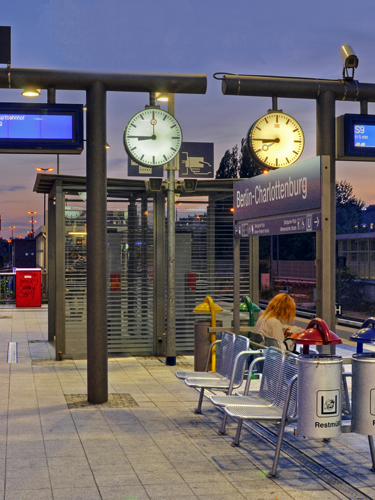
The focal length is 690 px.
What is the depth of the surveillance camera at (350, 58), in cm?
737.9
